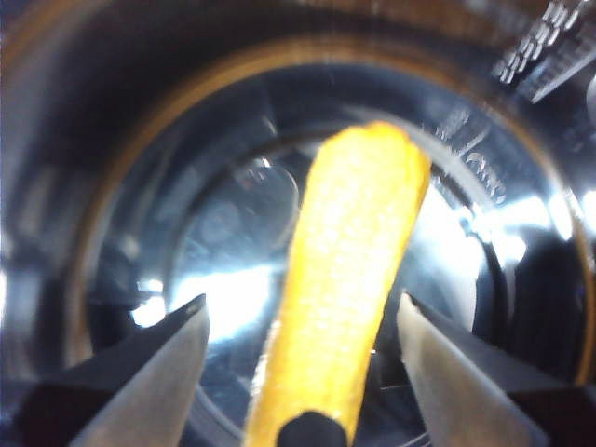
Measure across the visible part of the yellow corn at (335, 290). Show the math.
Actual span ~ 3.1 cm
Opposite edges: (286, 276), (385, 305)
Apparent span = sqrt((385 - 286)**2 + (305 - 276)**2) = 103 px
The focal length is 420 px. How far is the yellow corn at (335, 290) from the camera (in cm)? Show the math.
Depth = focal length * actual span / apparent span = 420 * 3.1 / 103 = 12.6 cm
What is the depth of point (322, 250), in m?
0.12
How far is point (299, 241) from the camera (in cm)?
12.8
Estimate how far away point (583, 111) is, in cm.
13.7
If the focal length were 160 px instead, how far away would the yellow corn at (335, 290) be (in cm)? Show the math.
Depth = focal length * actual span / apparent span = 160 * 3.1 / 103 = 4.8 cm
